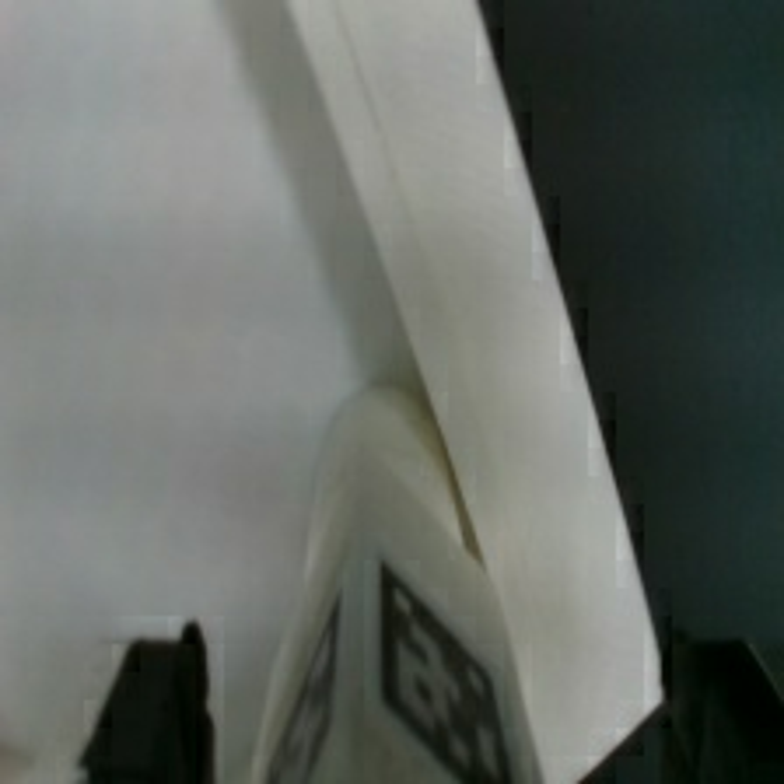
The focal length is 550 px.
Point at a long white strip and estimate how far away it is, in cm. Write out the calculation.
Position in the image: (411, 92)
Edge pixels: (429, 391), (572, 344)
Span in the image = sqrt((572 - 429)^2 + (391 - 344)^2) = 151 px
Real span: about 2.7 cm
Distance from the camera = focal length * real span / span in the image = 550 * 2.7 / 151 = 9.8 cm
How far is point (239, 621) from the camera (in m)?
0.141
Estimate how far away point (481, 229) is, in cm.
10.0
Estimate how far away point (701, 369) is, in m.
0.136
